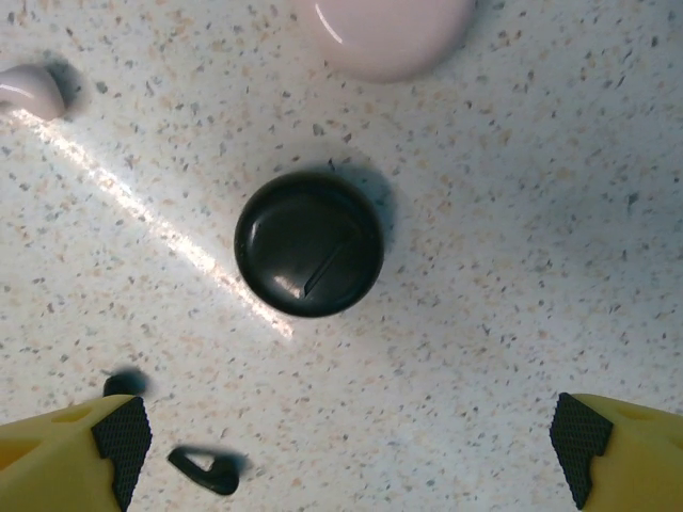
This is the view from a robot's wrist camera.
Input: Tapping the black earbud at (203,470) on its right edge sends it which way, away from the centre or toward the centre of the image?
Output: away from the centre
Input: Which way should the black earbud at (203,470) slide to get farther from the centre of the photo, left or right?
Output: left
